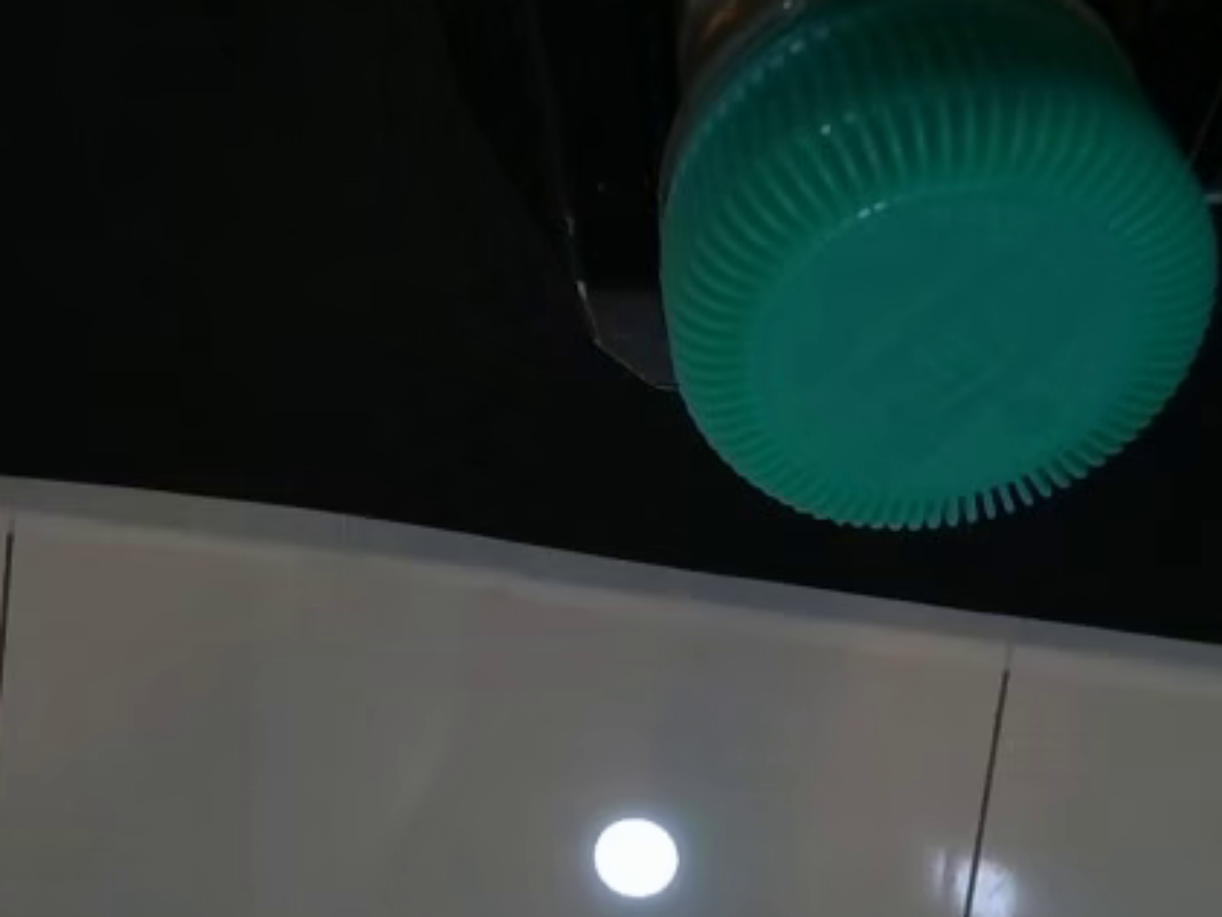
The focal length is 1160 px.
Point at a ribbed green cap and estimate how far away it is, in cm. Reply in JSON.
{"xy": [941, 239], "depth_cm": 6.2}
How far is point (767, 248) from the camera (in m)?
0.063
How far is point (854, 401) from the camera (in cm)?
6.9
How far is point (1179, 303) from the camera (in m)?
0.067
